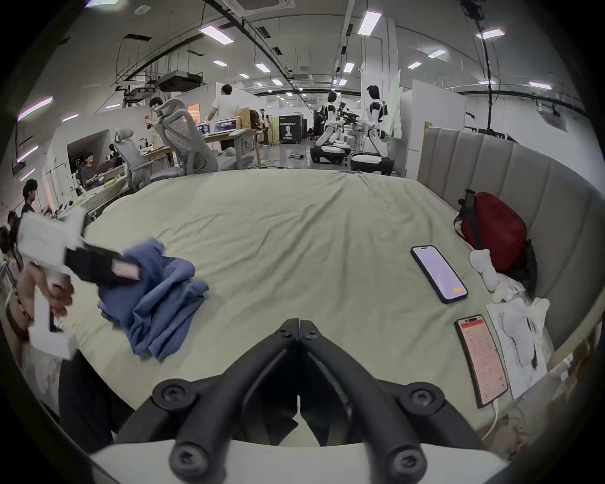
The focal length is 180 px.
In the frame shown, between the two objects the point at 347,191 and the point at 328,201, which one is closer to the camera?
the point at 328,201

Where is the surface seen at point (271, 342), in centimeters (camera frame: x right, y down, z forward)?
(-1.6, 5.0, 7.9)

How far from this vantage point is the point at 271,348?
74 millimetres

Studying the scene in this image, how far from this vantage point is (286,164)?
3452 millimetres

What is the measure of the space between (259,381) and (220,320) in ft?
0.73

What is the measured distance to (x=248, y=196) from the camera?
0.64 m

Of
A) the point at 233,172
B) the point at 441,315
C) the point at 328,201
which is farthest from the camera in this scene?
the point at 233,172

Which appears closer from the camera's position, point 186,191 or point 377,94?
point 186,191

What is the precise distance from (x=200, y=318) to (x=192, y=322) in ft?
0.05

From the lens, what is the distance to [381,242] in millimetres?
404

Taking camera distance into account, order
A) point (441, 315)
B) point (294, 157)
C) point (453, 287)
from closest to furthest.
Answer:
1. point (441, 315)
2. point (453, 287)
3. point (294, 157)

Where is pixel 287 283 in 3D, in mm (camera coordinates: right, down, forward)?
(-27, 72, 304)

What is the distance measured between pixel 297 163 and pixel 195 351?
377.5 centimetres

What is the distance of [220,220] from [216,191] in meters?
0.31

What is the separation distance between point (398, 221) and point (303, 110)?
281.77 inches

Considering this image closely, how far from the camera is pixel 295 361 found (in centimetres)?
8.1

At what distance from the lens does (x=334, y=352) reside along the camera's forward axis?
7.2cm

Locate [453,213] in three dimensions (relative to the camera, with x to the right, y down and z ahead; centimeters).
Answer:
(60.0, -11.5, 54.5)

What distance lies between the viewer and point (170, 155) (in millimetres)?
2100

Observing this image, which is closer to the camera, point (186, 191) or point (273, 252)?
point (273, 252)

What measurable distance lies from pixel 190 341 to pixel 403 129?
11.888 ft

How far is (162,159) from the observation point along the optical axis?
1654mm

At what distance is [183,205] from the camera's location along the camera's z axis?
0.60m
